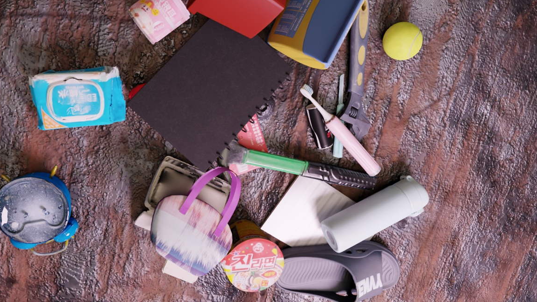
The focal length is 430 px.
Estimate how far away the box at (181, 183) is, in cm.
75.6
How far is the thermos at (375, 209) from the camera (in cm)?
80.8
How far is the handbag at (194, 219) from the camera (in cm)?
68.8
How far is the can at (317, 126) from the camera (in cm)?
77.7
